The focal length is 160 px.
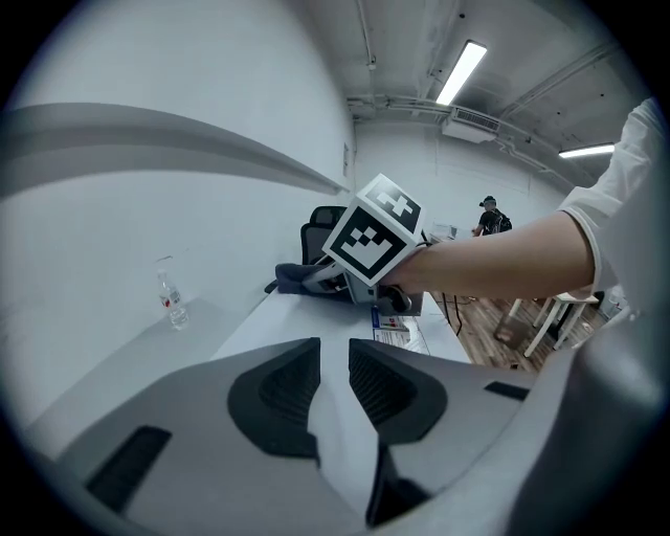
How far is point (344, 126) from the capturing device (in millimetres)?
2091

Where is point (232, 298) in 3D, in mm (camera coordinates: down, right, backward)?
(202, -611, -848)

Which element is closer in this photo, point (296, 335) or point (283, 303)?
point (296, 335)

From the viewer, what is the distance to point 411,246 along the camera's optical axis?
12.1cm

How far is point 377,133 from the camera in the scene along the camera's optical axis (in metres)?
2.718

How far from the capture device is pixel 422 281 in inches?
6.57

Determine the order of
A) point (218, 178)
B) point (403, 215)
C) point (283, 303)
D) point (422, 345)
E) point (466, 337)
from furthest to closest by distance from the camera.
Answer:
point (466, 337)
point (218, 178)
point (283, 303)
point (422, 345)
point (403, 215)

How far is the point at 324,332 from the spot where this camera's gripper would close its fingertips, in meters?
0.091

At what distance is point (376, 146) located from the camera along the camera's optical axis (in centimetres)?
281.3

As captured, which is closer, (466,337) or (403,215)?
(403,215)

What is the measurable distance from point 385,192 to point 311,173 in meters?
1.637

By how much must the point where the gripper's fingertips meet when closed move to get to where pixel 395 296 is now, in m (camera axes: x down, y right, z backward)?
(-0.012, 0.071, -0.086)

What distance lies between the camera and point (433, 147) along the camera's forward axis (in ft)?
8.307

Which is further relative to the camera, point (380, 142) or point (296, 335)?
point (380, 142)

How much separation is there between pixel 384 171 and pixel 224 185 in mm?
3198

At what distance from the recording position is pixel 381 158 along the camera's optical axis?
2.876 meters

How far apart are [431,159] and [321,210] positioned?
3122 millimetres

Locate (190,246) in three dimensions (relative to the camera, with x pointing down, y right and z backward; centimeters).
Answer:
(-8.6, -65.1, -56.5)

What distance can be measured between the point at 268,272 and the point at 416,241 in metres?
1.202

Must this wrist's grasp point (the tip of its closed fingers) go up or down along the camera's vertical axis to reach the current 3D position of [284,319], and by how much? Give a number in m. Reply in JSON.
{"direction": "down", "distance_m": 0.024}

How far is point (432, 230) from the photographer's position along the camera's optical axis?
2.836 m

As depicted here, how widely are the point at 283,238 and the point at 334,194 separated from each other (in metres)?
1.560

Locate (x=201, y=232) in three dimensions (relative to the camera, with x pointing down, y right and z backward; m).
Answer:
(-0.155, -0.629, -0.612)

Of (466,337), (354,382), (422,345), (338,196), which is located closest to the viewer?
(354,382)

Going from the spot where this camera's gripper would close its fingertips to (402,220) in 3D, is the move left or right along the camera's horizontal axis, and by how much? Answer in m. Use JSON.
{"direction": "right", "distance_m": 0.050}

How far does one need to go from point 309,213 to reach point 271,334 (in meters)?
1.714

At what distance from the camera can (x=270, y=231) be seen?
1.140 metres
